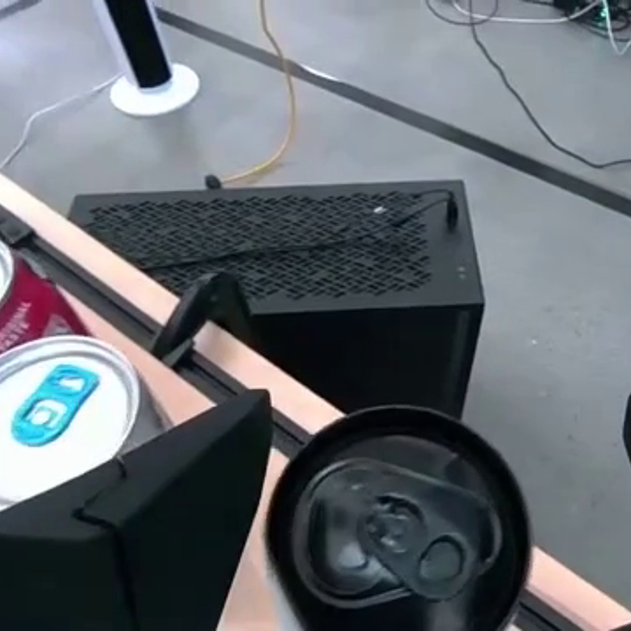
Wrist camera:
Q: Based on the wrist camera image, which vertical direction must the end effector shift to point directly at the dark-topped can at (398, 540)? Down
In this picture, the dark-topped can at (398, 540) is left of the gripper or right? Left
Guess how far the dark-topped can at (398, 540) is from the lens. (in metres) About 0.113 m
